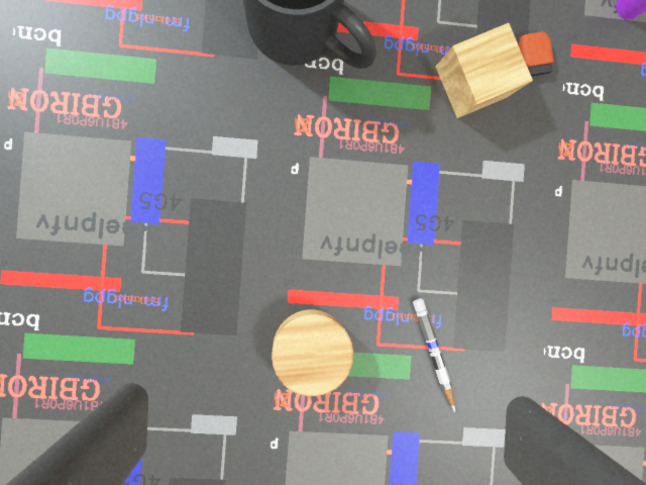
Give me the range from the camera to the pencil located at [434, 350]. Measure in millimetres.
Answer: 408 millimetres
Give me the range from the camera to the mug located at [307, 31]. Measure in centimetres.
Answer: 34.5 centimetres
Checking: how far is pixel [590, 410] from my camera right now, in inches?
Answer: 16.7 inches
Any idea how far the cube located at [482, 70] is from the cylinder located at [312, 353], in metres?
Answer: 0.230 metres
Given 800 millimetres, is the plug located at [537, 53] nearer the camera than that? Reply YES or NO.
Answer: YES
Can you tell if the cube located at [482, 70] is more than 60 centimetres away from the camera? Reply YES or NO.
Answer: NO
